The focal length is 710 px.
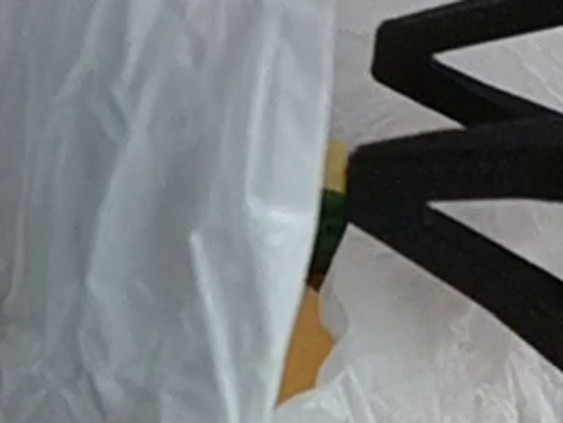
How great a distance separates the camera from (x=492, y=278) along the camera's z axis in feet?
0.41

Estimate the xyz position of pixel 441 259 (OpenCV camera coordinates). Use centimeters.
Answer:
(2.9, 0.8, 12.5)

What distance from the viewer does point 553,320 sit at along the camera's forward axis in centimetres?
12.2

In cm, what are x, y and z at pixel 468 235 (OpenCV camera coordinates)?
(3.4, 0.4, 12.6)

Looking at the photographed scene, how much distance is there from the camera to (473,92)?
17.7cm

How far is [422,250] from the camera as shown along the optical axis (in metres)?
0.12

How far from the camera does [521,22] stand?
16.3cm

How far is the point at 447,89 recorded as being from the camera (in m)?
0.18

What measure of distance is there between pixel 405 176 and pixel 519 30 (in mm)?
71

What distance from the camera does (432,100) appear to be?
180 millimetres

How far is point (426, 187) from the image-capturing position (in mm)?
118

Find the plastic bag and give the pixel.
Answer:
(56, 130)
